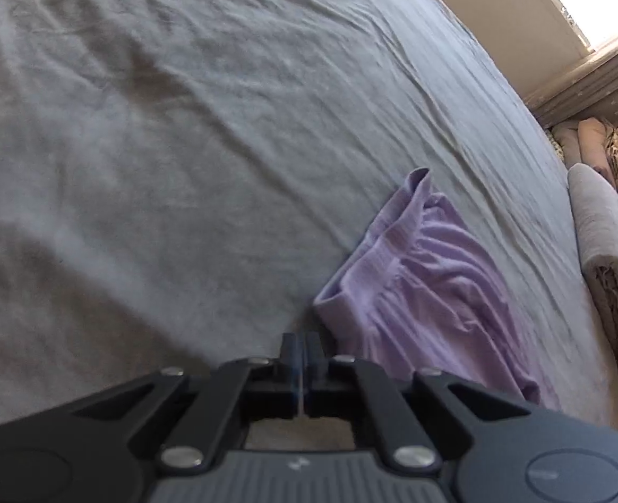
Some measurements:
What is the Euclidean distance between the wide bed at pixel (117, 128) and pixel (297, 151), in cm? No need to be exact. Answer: Around 12 cm
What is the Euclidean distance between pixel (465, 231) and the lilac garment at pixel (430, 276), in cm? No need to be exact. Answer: Around 11 cm
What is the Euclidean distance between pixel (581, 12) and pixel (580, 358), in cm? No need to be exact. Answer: Around 236 cm
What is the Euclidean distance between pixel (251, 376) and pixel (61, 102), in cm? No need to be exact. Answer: Around 17 cm
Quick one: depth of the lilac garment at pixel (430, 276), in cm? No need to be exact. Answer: Around 29 cm
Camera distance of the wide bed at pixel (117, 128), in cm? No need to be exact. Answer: Around 18 cm
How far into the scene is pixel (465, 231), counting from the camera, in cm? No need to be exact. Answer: Around 37 cm
